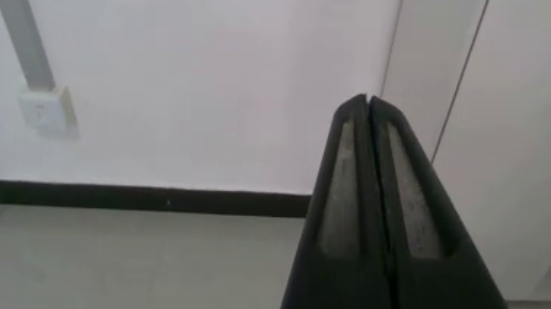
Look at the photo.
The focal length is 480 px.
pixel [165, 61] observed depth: 832 millimetres
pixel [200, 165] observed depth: 985 millimetres
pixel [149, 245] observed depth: 1015 millimetres
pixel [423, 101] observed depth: 602 millimetres
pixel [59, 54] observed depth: 829 millimetres
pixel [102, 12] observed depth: 778 millimetres
